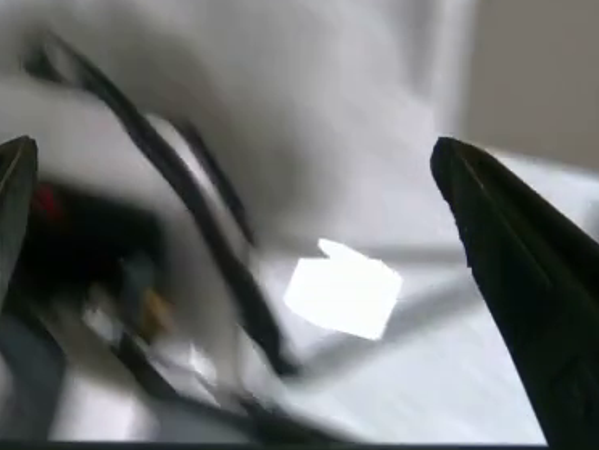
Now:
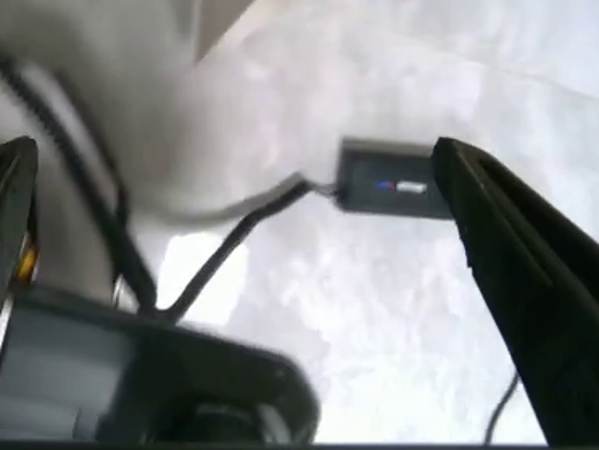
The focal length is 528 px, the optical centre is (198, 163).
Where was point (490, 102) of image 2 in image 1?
out of view
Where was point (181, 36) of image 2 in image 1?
[411, 91]
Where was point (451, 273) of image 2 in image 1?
out of view
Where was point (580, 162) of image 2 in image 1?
out of view
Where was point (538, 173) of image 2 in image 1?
out of view
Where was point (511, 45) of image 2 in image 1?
out of view
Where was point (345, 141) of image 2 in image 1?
out of view
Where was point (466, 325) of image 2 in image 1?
out of view
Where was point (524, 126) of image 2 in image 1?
out of view
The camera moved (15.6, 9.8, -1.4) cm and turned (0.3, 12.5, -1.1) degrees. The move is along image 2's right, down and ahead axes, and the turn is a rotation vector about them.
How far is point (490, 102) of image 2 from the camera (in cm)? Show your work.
Match in image 1: out of view, so can't triangulate
Estimated depth: about 82.6 cm
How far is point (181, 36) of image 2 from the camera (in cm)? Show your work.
Match in image 1: (411, 91)
Lens distortion: small
Corrected for the turn = (411, 91) rotated by (-0.3, -12.5, 1.1) degrees = (287, 101)
Parallax in x = 287 - 181 = 106 px
Pixels from centre = 287 - 198 = 89 px
Depth = (focal length * move right - pixels from centre * move ahead) / parallax = (528 * 15.6 - 89 * (-1.4)) / 106 = (8236.8 - (-124.6)) / 106 = 8361.4 / 106 = 78.9 cm
